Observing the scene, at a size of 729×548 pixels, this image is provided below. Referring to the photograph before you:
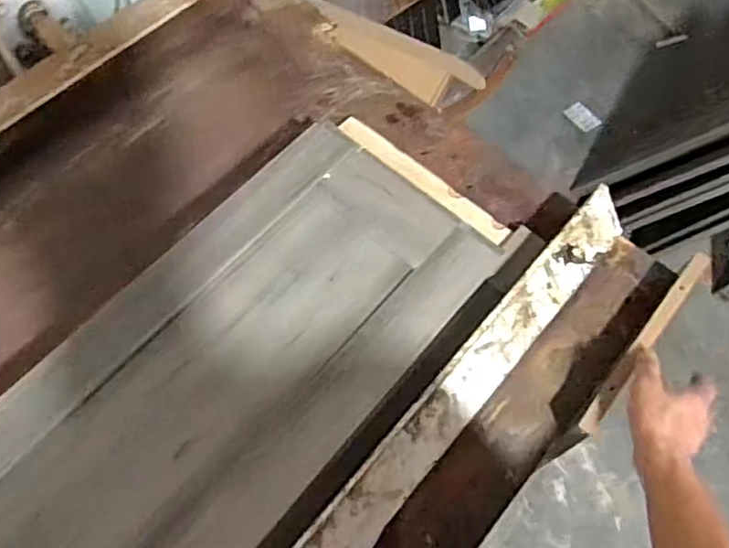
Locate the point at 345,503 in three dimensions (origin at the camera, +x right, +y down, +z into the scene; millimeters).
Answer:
(-22, 234, 638)

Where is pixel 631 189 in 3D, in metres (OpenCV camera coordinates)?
(0.753, -0.246, 1.801)

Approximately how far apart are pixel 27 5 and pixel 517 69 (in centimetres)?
165.5

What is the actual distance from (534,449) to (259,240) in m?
0.384

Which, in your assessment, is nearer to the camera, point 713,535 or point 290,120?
point 713,535

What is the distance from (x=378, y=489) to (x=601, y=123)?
179.3 centimetres

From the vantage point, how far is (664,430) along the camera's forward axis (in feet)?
1.978

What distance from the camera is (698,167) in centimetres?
162.0

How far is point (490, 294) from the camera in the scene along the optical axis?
0.755 m

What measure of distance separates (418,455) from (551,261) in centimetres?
29.6

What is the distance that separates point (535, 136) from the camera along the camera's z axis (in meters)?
2.028

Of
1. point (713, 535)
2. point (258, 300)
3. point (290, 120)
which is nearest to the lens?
point (713, 535)

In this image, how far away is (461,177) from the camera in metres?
0.839

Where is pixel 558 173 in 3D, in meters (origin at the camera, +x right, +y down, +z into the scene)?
(0.557, -0.298, 1.809)

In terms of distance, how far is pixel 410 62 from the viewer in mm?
1341

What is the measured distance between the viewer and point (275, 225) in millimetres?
674

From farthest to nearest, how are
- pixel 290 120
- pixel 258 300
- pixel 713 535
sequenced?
pixel 290 120
pixel 258 300
pixel 713 535

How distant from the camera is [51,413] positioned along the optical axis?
0.566 metres

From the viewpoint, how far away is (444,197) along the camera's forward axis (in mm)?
792

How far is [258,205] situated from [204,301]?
0.129 m

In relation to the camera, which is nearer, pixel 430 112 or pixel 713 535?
pixel 713 535

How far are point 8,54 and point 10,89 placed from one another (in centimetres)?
8.9

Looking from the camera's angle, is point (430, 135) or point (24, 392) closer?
point (24, 392)
